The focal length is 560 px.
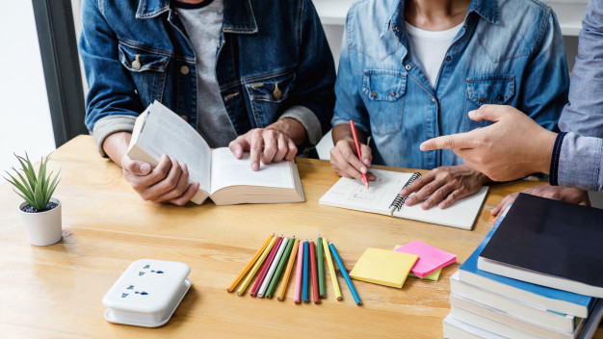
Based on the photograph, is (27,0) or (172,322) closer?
(172,322)

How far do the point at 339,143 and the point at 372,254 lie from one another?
17.9 inches

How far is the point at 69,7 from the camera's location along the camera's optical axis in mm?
2611

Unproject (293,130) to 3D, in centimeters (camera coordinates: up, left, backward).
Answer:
(11, 2, -163)

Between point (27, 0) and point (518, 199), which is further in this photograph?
point (27, 0)

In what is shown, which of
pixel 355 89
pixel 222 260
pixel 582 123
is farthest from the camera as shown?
pixel 355 89

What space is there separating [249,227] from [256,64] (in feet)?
2.25

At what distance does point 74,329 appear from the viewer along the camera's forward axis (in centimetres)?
87

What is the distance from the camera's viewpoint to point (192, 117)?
5.62ft

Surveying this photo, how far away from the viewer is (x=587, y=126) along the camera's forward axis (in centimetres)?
130

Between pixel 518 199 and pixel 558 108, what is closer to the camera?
pixel 518 199

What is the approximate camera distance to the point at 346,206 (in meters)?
1.23

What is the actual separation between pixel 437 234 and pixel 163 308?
1.81 feet

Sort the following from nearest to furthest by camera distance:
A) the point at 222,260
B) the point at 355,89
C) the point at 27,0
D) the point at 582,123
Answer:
the point at 222,260 < the point at 582,123 < the point at 355,89 < the point at 27,0

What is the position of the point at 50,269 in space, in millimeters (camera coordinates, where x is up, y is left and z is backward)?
(-182, 458, -1028)

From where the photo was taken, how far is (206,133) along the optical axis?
5.80ft

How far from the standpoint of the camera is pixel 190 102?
5.57ft

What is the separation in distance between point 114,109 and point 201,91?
27 cm

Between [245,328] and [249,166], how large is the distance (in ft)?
1.83

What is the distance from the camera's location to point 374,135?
66.4 inches

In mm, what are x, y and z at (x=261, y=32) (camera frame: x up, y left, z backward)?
(406, 118, -1667)

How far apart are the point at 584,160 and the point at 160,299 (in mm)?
786

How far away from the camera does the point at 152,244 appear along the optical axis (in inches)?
43.7
